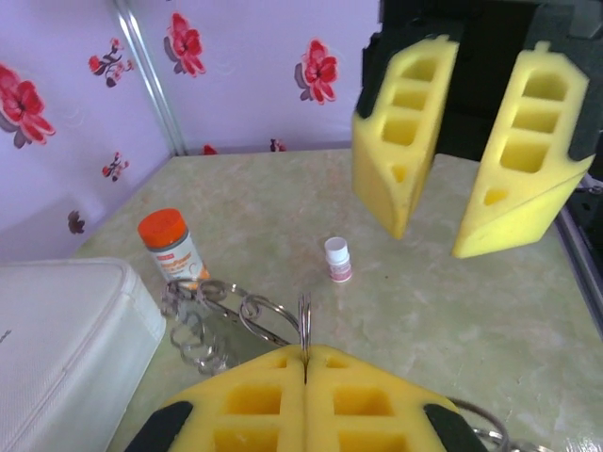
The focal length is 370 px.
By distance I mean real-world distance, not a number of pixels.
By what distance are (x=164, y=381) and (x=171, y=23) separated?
660 millimetres

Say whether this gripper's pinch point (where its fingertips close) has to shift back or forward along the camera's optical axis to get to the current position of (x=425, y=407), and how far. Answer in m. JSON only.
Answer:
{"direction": "back", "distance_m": 0.032}

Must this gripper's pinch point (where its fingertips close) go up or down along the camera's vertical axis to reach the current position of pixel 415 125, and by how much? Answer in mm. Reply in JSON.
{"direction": "up", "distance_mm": 61}

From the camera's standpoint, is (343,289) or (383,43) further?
(343,289)

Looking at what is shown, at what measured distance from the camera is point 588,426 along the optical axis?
28.4 centimetres

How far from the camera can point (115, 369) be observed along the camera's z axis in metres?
0.35

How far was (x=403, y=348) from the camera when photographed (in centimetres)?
36.4

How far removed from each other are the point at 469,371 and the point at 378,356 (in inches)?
3.26

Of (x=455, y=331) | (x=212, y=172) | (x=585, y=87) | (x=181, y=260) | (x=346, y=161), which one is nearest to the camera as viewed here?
(x=585, y=87)

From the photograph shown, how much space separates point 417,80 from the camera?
0.13m

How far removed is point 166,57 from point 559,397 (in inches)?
32.87

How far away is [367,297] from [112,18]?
711 mm

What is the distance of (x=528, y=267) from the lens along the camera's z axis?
416 millimetres

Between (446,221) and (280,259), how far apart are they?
232 mm

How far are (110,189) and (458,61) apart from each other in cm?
71.0

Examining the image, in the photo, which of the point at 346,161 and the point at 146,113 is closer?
the point at 346,161

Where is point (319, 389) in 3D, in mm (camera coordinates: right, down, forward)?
(3, 31, 69)

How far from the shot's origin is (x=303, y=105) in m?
0.76

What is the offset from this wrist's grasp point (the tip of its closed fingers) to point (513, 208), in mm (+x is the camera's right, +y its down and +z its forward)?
(56, -34, 3)

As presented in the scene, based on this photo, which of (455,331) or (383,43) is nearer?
(383,43)

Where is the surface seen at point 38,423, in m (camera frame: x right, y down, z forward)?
(-0.196, 0.147, 0.273)

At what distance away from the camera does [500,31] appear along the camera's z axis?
129 millimetres

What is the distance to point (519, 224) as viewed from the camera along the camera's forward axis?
0.345ft

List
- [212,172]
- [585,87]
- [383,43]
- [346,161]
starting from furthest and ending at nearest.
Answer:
[212,172] → [346,161] → [383,43] → [585,87]

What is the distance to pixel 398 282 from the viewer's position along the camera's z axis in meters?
0.43

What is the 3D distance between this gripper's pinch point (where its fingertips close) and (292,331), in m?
0.32

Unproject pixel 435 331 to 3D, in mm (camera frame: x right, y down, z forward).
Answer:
(136, 107, 373)
